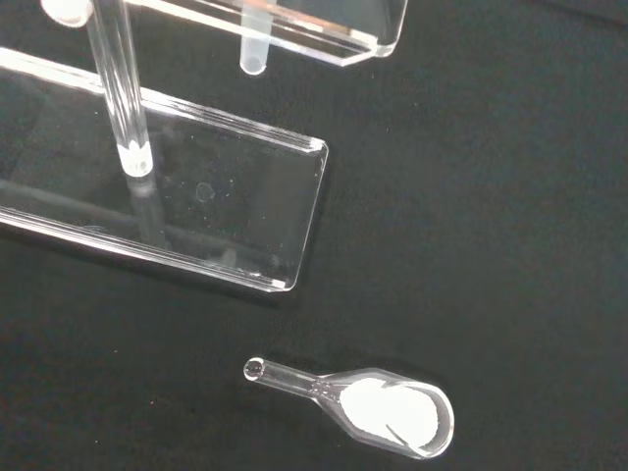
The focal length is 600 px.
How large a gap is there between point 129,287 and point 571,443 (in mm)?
245

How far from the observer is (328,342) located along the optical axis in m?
0.316

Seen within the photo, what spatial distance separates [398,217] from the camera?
35.2 centimetres

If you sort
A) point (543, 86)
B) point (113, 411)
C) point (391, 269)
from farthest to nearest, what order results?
point (543, 86) → point (391, 269) → point (113, 411)

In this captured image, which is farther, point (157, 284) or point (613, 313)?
point (613, 313)

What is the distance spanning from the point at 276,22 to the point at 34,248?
0.209m

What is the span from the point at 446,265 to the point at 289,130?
12.3 cm

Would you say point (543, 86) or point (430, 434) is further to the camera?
point (543, 86)

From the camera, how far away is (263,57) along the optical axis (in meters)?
0.229

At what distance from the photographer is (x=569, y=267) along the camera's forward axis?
14.13 inches

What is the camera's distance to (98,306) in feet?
0.993

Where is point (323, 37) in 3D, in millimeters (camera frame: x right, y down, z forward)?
(2, -53, 161)

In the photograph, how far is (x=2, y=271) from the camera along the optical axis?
0.989ft

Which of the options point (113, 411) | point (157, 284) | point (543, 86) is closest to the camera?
point (113, 411)

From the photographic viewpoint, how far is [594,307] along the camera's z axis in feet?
1.154

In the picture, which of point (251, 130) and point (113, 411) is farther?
point (251, 130)

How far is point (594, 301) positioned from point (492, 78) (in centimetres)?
15.9

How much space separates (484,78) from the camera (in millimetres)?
402

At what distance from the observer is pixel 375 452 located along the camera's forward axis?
11.76 inches

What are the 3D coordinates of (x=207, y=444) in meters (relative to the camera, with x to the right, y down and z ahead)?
(-0.052, 0.099, 0.287)

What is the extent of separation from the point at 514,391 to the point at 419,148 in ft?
0.499

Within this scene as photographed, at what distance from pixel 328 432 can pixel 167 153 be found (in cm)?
17.5

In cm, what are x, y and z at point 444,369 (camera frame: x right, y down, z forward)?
(6.8, 7.1, 32.2)
